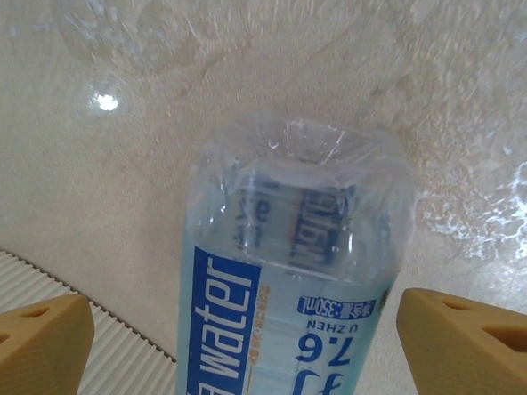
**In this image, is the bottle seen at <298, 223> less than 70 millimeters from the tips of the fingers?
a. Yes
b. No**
a

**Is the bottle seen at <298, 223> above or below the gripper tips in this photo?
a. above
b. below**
a

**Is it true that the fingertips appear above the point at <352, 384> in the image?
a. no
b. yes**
b

